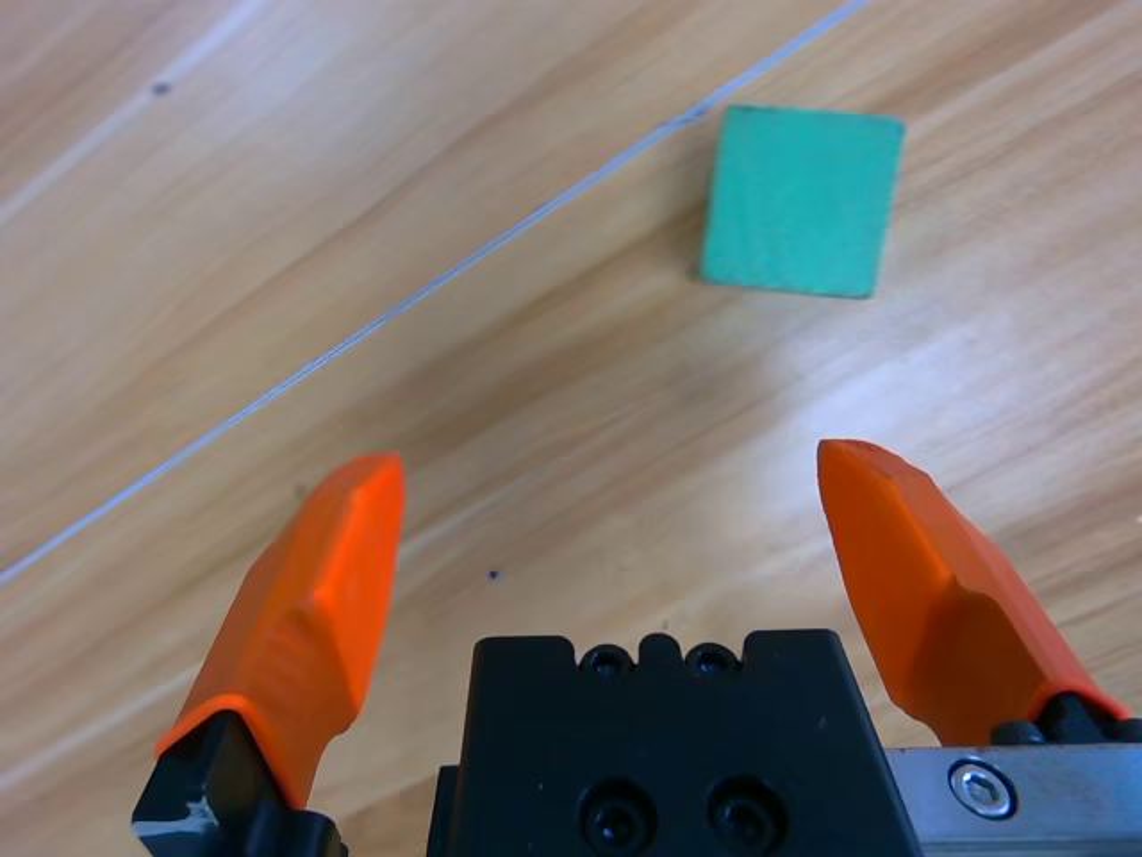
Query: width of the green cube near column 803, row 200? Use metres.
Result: 0.041
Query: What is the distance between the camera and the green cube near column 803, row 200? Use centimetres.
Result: 16.0
